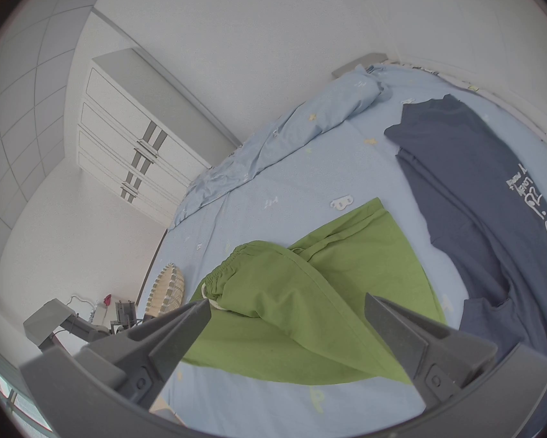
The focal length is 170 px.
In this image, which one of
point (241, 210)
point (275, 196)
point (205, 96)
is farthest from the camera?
point (205, 96)

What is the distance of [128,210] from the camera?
2023mm

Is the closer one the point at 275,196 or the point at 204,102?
the point at 275,196

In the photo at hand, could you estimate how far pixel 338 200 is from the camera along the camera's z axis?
345 mm

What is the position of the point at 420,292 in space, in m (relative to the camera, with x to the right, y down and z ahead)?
(0.182, 0.092, 0.152)

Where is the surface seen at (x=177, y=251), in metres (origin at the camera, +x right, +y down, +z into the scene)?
(-0.538, 0.180, 0.855)

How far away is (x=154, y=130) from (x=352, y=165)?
1515 mm

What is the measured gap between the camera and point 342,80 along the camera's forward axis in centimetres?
54.8

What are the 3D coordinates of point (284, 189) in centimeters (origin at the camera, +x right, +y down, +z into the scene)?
(3.4, -9.0, 50.0)

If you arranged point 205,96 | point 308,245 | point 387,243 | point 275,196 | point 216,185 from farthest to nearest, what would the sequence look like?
point 205,96, point 216,185, point 275,196, point 308,245, point 387,243

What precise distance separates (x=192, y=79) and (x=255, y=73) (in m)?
0.61

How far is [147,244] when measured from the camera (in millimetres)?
2467

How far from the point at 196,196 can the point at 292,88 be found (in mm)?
1203

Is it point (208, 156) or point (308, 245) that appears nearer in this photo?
point (308, 245)

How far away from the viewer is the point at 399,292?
17.2 cm

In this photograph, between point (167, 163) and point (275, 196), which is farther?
point (167, 163)

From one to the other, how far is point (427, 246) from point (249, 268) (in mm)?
320

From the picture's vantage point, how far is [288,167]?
1.841 feet

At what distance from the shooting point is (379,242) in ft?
0.76

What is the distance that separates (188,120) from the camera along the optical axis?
1296 millimetres

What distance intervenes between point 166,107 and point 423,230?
69.88 inches

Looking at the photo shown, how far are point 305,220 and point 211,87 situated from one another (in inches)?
64.81

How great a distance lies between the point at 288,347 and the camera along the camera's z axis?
199mm
